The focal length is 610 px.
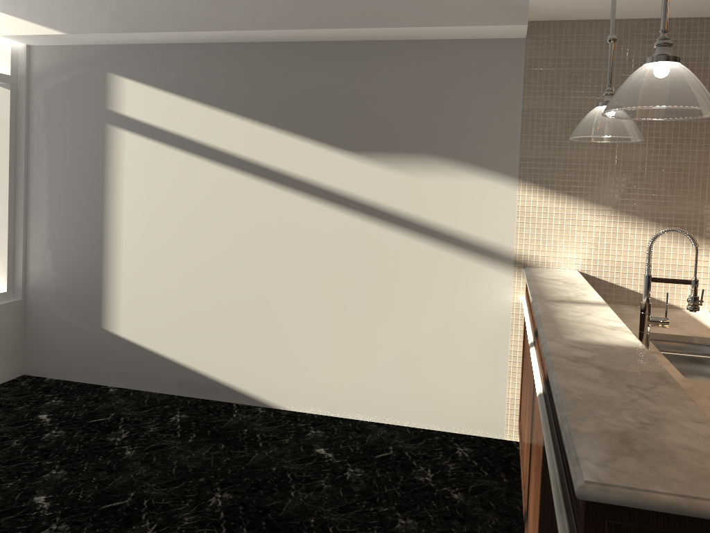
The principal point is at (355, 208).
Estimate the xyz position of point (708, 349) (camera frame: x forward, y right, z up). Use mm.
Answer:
(2884, 1664, -663)

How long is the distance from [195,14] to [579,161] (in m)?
2.56

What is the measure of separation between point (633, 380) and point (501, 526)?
165 centimetres

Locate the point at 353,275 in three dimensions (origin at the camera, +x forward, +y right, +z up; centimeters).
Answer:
(403, -1, -44)

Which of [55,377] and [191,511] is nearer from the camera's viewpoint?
[191,511]

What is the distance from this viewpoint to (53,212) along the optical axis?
457 centimetres

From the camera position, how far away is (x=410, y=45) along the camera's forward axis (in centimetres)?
390

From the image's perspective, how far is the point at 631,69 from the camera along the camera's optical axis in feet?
11.8

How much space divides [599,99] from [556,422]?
2.52 meters

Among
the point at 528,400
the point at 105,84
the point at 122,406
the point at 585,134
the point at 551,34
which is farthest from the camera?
the point at 105,84

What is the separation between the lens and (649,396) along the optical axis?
1.45 m

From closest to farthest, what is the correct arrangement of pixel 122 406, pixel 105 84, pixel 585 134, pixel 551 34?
pixel 585 134
pixel 551 34
pixel 122 406
pixel 105 84

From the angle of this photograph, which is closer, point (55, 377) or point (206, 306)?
point (206, 306)

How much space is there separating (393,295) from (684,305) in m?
1.72

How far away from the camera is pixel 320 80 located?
4.04m

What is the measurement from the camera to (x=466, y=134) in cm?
383

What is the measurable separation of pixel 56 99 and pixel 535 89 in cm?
341

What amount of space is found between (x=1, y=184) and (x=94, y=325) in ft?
4.13

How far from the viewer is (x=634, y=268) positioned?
3.62 m

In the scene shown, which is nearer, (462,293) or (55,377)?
(462,293)

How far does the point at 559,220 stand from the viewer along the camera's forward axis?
3.71m

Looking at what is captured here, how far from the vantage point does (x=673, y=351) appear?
9.57ft

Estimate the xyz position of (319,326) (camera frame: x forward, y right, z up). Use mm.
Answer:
(4102, -235, -790)
